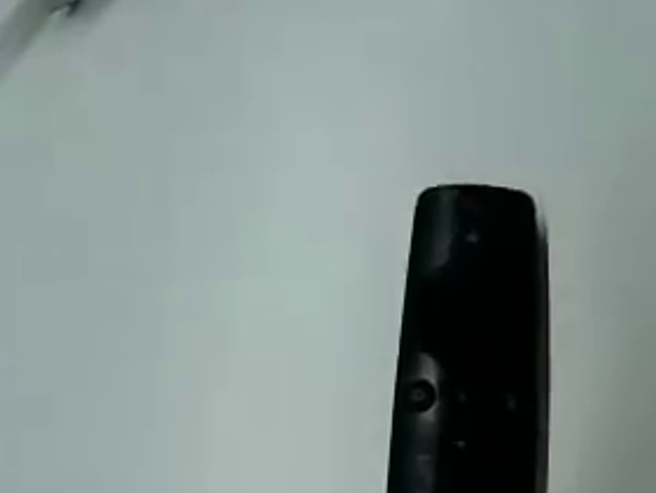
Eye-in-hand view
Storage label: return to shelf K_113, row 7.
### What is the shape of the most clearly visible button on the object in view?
The button is round.

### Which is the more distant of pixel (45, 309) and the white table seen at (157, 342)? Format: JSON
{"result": "pixel (45, 309)"}

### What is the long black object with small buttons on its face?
It is a remote control.

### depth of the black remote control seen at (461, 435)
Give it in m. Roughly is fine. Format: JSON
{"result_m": 0.11}

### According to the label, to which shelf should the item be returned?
Shelf K_113

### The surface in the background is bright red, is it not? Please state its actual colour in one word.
Grey

